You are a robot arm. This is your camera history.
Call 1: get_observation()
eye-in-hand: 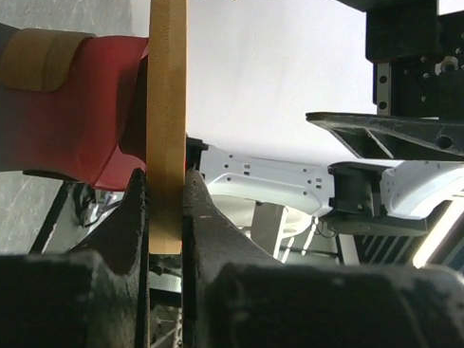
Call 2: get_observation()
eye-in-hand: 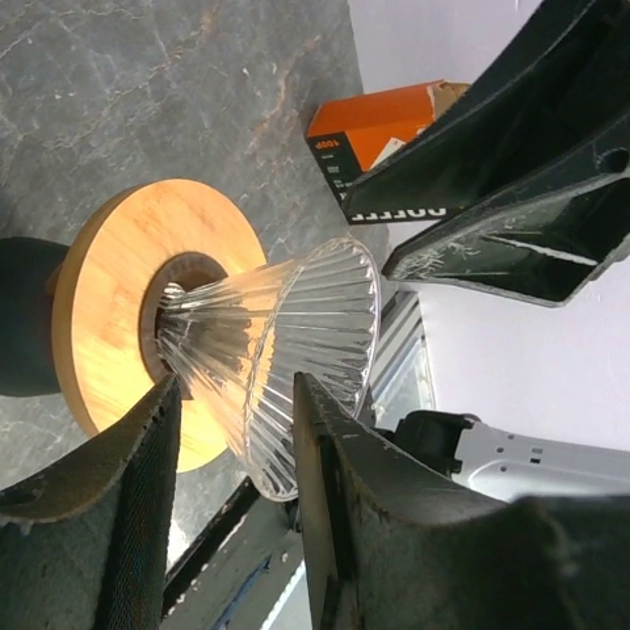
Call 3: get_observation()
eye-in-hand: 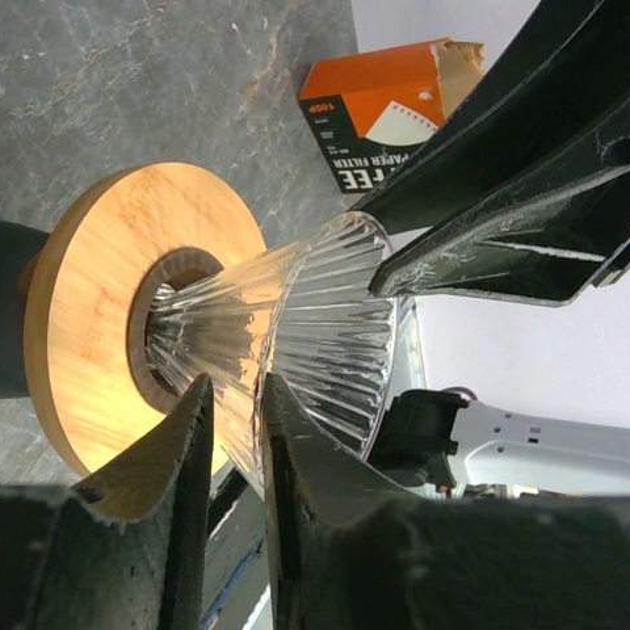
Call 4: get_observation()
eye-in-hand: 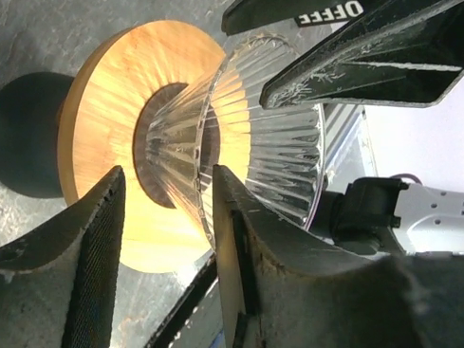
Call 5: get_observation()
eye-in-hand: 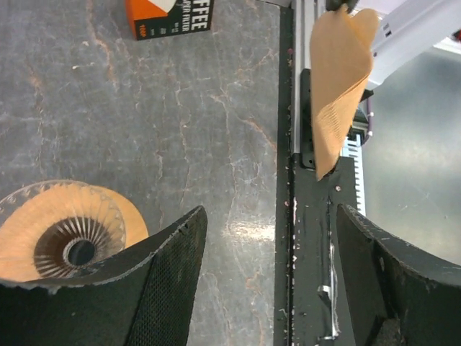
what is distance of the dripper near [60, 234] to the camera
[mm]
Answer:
273 millimeters
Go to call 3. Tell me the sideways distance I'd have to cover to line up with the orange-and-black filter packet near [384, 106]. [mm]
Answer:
right by 126 millimeters
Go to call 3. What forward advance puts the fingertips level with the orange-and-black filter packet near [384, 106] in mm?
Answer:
382 millimeters
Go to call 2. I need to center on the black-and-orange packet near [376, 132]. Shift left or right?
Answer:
right
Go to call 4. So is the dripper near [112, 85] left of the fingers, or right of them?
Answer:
left
